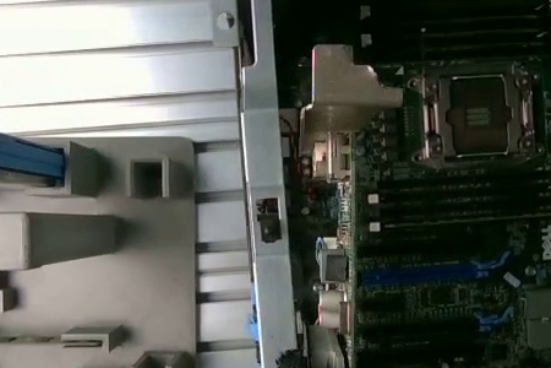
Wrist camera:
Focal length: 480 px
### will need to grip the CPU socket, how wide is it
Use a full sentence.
To fit around the CPU socket, the fingers should spread 84 mm.

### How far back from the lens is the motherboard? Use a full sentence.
Relative to the camera, the motherboard sits at a depth of 366 mm.

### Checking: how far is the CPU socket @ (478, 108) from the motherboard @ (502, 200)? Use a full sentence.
The direct distance between the CPU socket @ (478, 108) and the motherboard @ (502, 200) works out to 72 mm.

